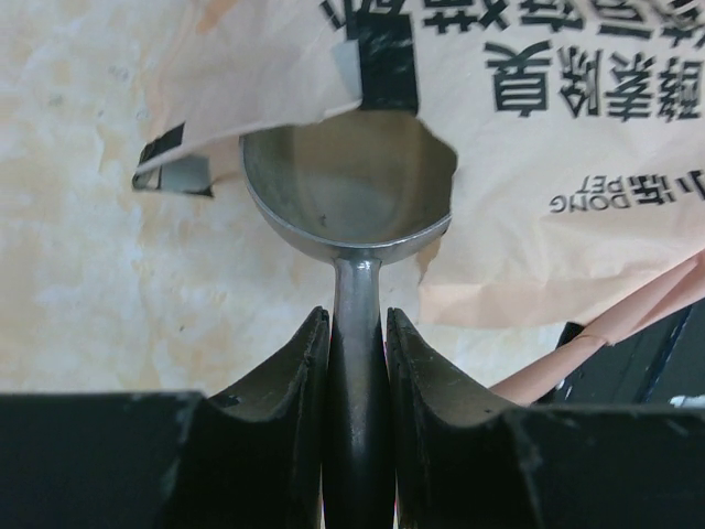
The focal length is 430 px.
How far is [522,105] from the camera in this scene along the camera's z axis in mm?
138

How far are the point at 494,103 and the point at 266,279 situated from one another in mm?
173

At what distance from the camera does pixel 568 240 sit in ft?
0.493

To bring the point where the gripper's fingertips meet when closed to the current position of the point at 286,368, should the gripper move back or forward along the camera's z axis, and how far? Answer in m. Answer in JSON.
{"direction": "back", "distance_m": 0.055}

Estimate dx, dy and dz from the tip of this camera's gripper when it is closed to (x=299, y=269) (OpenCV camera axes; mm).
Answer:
(-37, -17, 115)

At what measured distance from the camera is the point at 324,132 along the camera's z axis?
16.7cm

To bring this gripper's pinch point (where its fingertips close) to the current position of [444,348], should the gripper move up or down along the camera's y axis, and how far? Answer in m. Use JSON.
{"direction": "down", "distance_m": 0.035}

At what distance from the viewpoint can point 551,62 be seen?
0.458ft

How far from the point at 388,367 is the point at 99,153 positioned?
0.220m

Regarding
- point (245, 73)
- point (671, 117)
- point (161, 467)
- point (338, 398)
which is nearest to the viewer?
point (161, 467)

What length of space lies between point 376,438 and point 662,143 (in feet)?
0.508

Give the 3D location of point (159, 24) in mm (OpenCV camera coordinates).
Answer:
(-111, -134, 238)

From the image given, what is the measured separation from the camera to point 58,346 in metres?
0.259

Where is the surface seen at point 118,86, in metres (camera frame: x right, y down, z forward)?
(-0.136, -0.101, 0.241)

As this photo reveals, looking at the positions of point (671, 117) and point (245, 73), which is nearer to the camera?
point (245, 73)

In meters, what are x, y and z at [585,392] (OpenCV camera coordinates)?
(0.154, 0.087, 0.290)

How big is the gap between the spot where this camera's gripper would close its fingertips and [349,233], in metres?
0.031

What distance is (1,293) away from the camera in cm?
25.2

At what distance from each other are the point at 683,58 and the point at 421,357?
0.524 ft

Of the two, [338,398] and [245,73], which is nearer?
[338,398]

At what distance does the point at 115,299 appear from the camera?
258mm

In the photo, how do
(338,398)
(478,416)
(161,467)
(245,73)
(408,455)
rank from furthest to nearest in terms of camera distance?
(245,73) > (338,398) > (408,455) > (478,416) > (161,467)

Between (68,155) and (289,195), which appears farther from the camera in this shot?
(68,155)

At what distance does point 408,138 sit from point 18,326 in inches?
10.05

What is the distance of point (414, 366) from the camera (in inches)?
3.78

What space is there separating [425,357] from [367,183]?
0.083 m

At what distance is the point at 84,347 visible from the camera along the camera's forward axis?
26.0 cm
